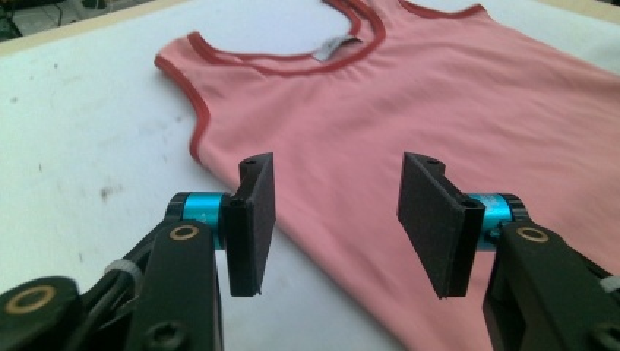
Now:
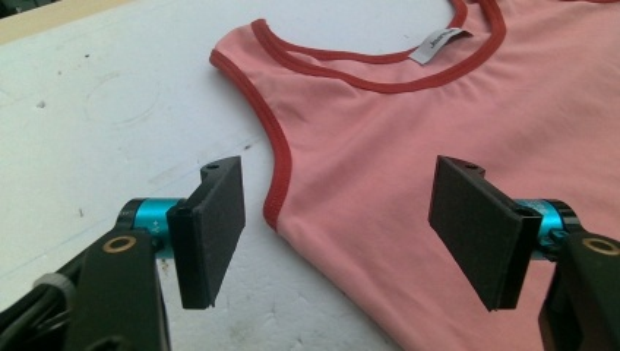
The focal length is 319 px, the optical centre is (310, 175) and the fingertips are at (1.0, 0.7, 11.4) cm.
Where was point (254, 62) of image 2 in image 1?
[188, 62]
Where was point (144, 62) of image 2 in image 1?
[102, 67]
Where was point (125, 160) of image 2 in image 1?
[80, 132]
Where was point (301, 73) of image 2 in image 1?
[223, 66]
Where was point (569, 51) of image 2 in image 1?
[431, 49]
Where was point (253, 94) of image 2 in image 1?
[184, 81]
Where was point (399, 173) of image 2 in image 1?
[292, 128]
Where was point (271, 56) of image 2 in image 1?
[203, 58]
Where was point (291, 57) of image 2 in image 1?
[219, 58]
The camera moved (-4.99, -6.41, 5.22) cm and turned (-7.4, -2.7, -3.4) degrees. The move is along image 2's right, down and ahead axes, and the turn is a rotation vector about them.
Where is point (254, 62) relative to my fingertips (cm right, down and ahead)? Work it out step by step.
In image 1: (188, 62)
Lens distortion: small
Corrected for the turn = (188, 62) rotated by (7.4, 2.7, 3.4) degrees = (207, 8)
Disparity in y = 8 - 62 = -54 px
Pixels from centre = 8 - 175 = -167 px
Depth = (focal length * move down - pixels from centre * move ahead) / disparity = (319 * (-6.41) - (-167) * 5.22) / (-54) = (-2044.79 - (-871.74)) / (-54) = -1173.05 / (-54) = 21.7 cm
Right of the camera = (x - centre x) * depth / focal length = (254 - 310) * 21.7 / 319 = -3.8 cm
Down from the camera = (y - centre y) * depth / focal length = (62 - 175) * 21.7 / 319 = -7.7 cm
Offset = (right, down, depth) - fingertips = (-3.8, -7.7, 21.7) - (1.0, 0.7, 11.4) = (-4.8, -8.4, 10.3) cm
Between the fingers? no
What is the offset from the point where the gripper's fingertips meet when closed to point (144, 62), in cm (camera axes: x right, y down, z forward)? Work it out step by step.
In image 1: (102, 67)
Lens distortion: small
Corrected for the turn = (102, 67) rotated by (7.4, 2.7, 3.4) degrees = (120, 10)
Disparity in y = 10 - 62 = -52 px
Pixels from centre = 10 - 175 = -165 px
Depth = (focal length * move down - pixels from centre * move ahead) / disparity = (319 * (-6.41) - (-165) * 5.22) / (-52) = (-2044.79 - (-861.3)) / (-52) = -1183.49 / (-52) = 22.8 cm
Right of the camera ≈ -12.1 cm
Down from the camera ≈ -8.2 cm
Offset = (right, down, depth) - fingertips = (-12.1, -8.2, 22.8) - (1.0, 0.7, 11.4) = (-13.1, -8.9, 11.4) cm
Between the fingers? no
